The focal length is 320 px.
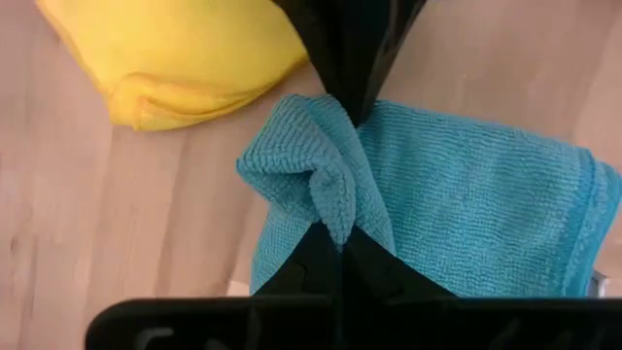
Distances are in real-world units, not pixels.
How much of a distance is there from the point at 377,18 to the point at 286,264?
8.8 cm

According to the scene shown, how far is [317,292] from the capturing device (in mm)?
60

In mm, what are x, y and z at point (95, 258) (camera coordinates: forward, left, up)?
(199, 136, -52)

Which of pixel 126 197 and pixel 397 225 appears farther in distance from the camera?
pixel 126 197

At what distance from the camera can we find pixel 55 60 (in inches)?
7.63

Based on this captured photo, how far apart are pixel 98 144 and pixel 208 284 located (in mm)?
109

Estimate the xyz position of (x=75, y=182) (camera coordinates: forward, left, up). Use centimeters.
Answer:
(19.8, 14.8, -0.3)

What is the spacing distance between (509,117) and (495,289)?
0.08 meters

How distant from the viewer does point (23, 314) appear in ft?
0.70

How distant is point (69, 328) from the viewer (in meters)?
0.21

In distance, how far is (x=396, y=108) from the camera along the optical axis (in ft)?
0.49

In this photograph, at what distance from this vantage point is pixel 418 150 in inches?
5.77

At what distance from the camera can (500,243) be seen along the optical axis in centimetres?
14.2

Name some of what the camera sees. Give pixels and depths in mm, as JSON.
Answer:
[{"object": "blue towel", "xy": [335, 210], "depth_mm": 99}]

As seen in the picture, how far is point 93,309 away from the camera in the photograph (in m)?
0.20

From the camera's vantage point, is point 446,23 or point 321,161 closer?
point 321,161

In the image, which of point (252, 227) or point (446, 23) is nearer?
point (446, 23)
